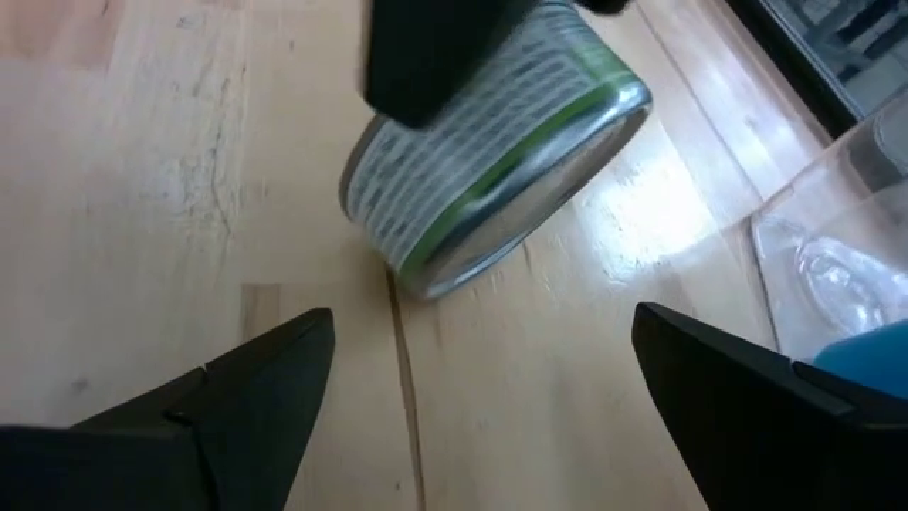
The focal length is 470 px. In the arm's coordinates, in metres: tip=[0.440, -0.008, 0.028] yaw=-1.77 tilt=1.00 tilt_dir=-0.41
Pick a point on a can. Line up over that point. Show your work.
Can: at (451, 186)
Spot straight below the gripper: (444, 389)
Gap right in the picture ≈ -0.017 m
Gap up in the picture ≈ 0.023 m
Picture right, in the arm's axes = (cos(yaw), sin(yaw)) = (cos(-1.77), sin(-1.77)) = (-0.198, -0.980)
Picture up, in the arm's axes = (-sin(yaw), cos(yaw)) = (0.980, -0.198)
Move = gap right · picture right + gap up · picture up = -0.017 · (-0.198, -0.980) + 0.023 · (0.980, -0.198) = (0.026, 0.012) m
Goal = tip + move = (0.440, -0.008) + (0.026, 0.012) = (0.466, 0.004) m
Length of the move = √(0.026² + 0.012²) = 0.029 m
Already lined up (within 0.02 m)? 0.029 ≥ 0.02, so no
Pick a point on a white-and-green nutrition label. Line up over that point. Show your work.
White-and-green nutrition label: at (417, 169)
Spot straight below the gripper: (444, 389)
Gap right in the picture ≈ -0.025 m
Gap up in the picture ≈ 0.029 m
Picture right, in the arm's axes = (cos(yaw), sin(yaw)) = (cos(-1.77), sin(-1.77)) = (-0.198, -0.980)
Picture up, in the arm's axes = (-sin(yaw), cos(yaw)) = (0.980, -0.198)
Move = gap right · picture right + gap up · picture up = -0.025 · (-0.198, -0.980) + 0.029 · (0.980, -0.198) = (0.033, 0.019) m
Goal = tip + move = (0.440, -0.008) + (0.033, 0.019) = (0.473, 0.011) m
Length of the move = √(0.033² + 0.019²) = 0.038 m
Already lined up (within 0.02 m)? 0.038 ≥ 0.02, so no
